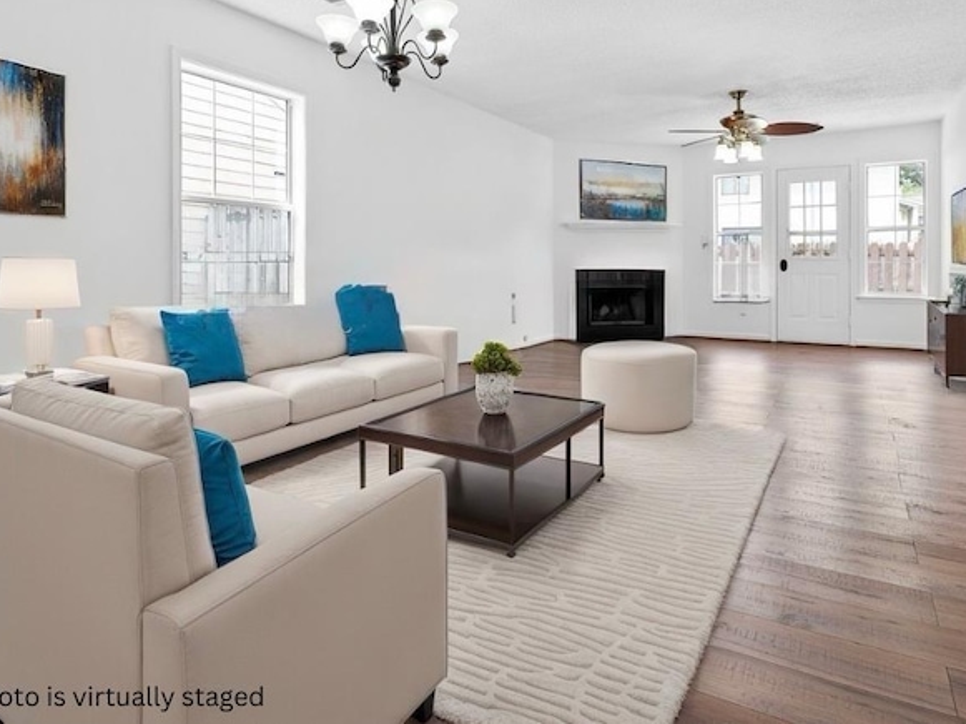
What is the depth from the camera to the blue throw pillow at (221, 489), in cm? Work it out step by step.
Edge pixels: (205, 430), (232, 561)
Actual size parallel to the image plane ≈ 26.4 cm
Size in the image = sqrt((232 - 205)^2 + (561 - 430)^2) = 134 px
Focal length ≈ 630 px
Depth = focal length * actual size / size in the image = 630 * 26.4 / 134 = 124.1 cm
